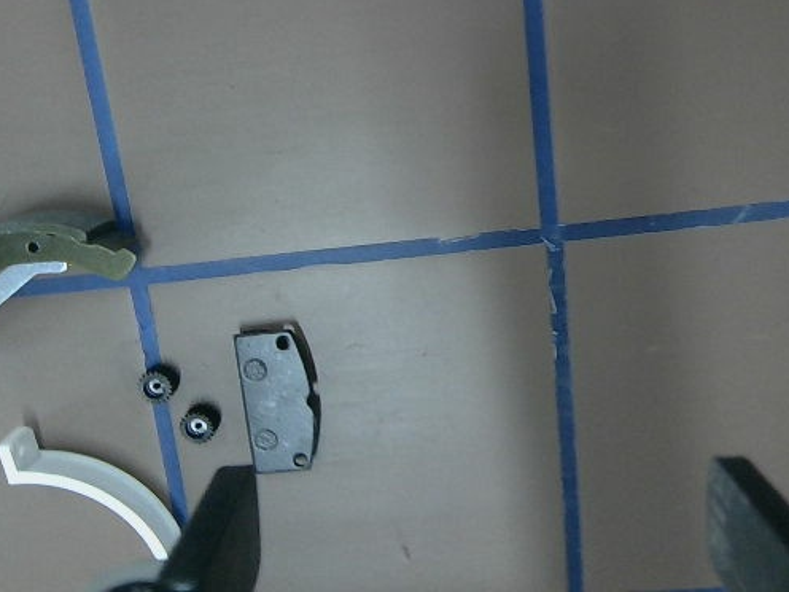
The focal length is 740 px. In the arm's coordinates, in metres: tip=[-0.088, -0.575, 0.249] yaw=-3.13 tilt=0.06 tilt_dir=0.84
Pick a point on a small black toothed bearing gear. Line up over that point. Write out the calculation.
Small black toothed bearing gear: pixel (158, 384)
Going straight down, the gripper lands at: (463, 243)
Gap right in the image ≈ -0.180 m
Gap up in the image ≈ -0.083 m
Image right, in the arm's axes = (cos(yaw), sin(yaw)) = (cos(-3.13), sin(-3.13)) = (-1.000, -0.012)
Image up, in the arm's axes = (-sin(yaw), cos(yaw)) = (0.012, -1.000)
Move = gap right · image right + gap up · image up = -0.180 · (-1.000, -0.012) + (-0.083) · (0.012, -1.000) = (0.179, 0.085) m
Target = tip + move = (-0.088, -0.575) + (0.179, 0.085) = (0.091, -0.490) m
Distance to move = √(0.179² + 0.085²) = 0.198 m
Lined up to begin with (within 0.02 m)? 0.198 ≥ 0.02, so no
